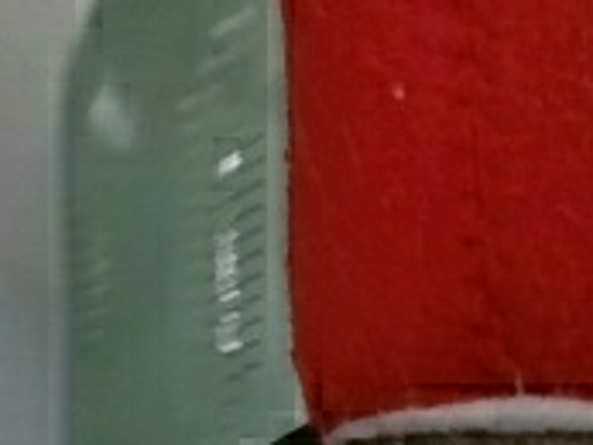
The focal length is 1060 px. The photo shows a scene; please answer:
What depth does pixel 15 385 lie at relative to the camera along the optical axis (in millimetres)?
350

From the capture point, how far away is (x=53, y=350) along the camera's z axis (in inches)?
13.87

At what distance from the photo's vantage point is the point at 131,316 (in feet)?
1.12

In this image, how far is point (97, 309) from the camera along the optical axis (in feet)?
1.13

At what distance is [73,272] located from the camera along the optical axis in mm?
351

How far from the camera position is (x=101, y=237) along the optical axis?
34.7 centimetres
